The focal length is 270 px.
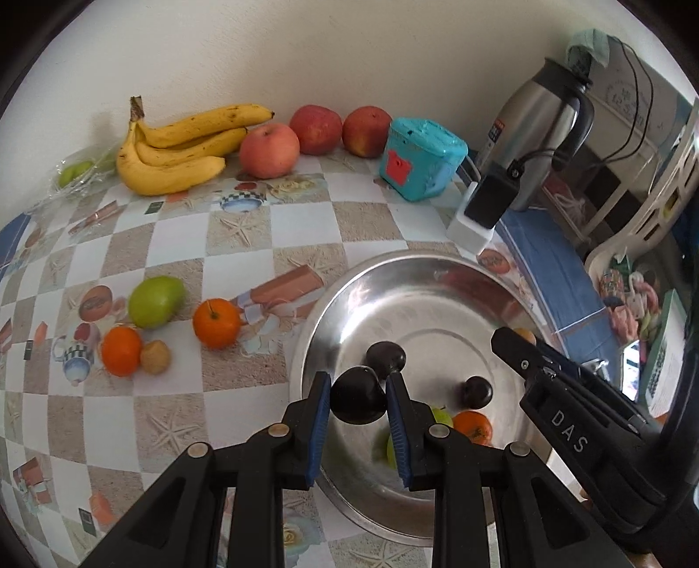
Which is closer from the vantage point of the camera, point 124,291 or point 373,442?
point 373,442

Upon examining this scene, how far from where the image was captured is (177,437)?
0.466 feet

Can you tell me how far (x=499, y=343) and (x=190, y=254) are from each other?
0.27 m

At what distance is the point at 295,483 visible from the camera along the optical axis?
6.2cm

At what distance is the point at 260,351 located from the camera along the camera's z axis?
0.627 ft

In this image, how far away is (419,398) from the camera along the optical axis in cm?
19.0

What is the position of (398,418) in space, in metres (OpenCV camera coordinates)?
(0.017, 0.048, 0.086)

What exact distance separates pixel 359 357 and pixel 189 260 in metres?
0.18

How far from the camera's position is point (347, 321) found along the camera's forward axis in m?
0.20

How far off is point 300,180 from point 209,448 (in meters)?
0.30

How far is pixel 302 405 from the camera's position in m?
0.09

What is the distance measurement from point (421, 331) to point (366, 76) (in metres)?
0.39

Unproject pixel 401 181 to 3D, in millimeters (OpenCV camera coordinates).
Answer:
(62, -125, 306)

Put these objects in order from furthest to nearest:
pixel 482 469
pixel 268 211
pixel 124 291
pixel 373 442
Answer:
pixel 268 211, pixel 124 291, pixel 373 442, pixel 482 469

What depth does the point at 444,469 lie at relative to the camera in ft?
0.19

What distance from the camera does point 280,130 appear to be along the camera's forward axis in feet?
0.87

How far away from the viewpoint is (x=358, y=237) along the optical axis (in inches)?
10.50

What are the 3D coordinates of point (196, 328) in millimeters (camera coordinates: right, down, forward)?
(-108, 29, 167)

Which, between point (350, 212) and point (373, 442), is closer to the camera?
point (373, 442)

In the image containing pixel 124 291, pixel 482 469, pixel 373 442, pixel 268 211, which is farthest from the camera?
pixel 268 211

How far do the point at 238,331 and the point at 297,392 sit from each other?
0.07 m

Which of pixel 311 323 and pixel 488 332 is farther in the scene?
pixel 488 332

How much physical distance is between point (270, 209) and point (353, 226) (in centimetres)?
8.9
